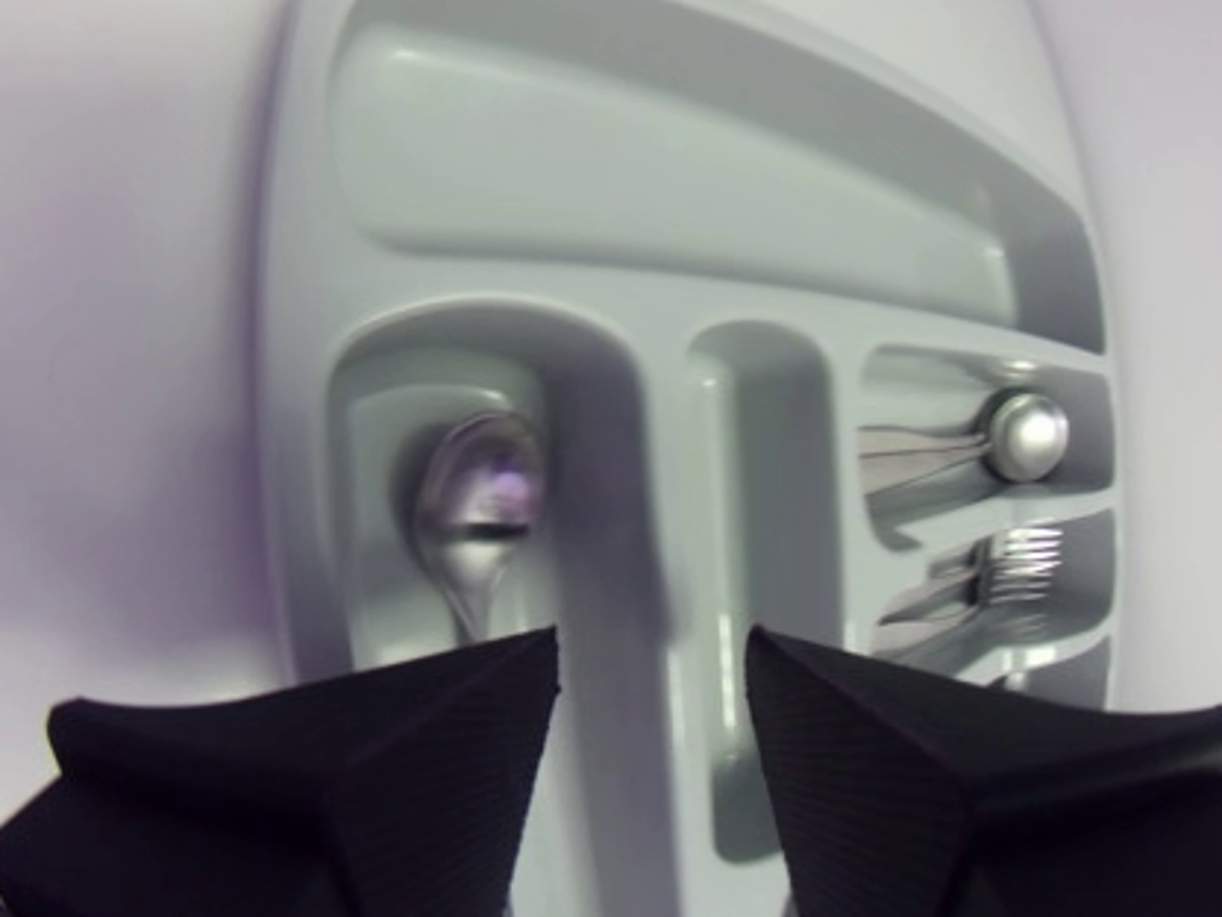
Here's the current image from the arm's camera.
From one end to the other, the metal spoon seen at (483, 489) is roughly 3.9 centimeters.
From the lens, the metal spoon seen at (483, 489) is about 13.2 centimeters away.
